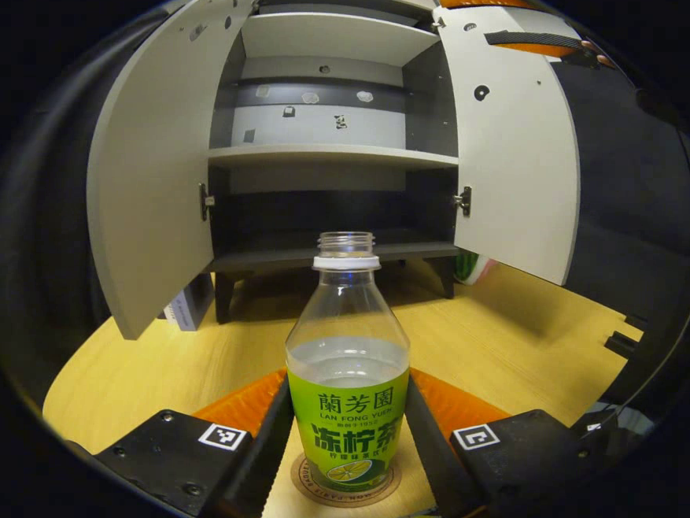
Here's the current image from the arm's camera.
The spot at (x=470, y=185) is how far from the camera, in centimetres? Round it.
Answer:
41 centimetres
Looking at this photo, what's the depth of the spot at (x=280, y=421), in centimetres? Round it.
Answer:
9 centimetres
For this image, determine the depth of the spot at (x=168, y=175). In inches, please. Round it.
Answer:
8 inches
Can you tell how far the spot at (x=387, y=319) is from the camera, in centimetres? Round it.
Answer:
11 centimetres
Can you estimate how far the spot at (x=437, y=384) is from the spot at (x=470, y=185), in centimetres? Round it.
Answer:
42 centimetres
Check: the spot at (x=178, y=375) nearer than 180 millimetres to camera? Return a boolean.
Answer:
false
